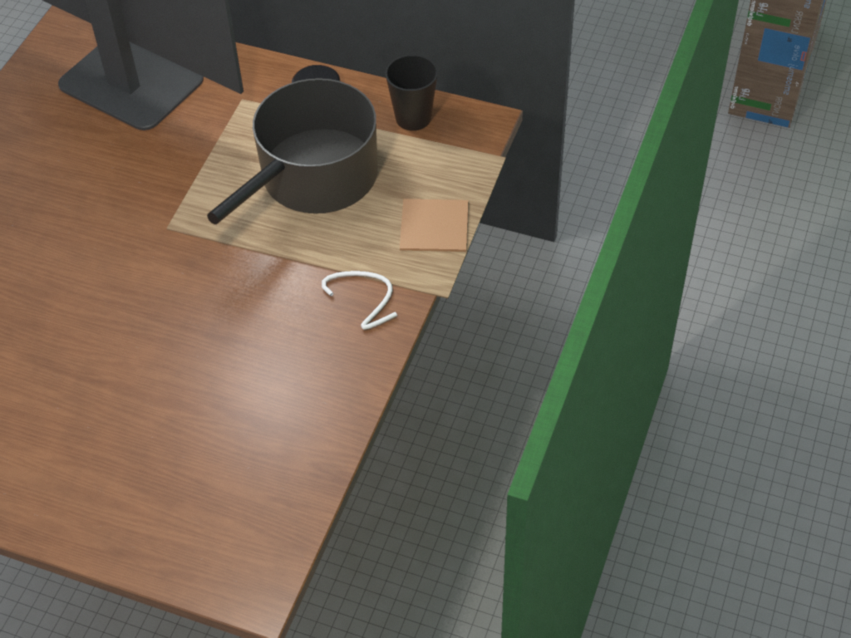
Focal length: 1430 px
[INFO] the spot at (x=587, y=602) camera range (feet): 8.1
[INFO] the monitor @ (x=145, y=75) distance from lens (feet): 8.3
[INFO] lens-to-cup @ (x=412, y=90) distance (feet): 7.7
[INFO] sensor-to-spot at (x=443, y=210) distance (feet): 7.6
[INFO] the spot at (x=636, y=14) vs the spot at (x=430, y=258) depth delta (feet): 4.3
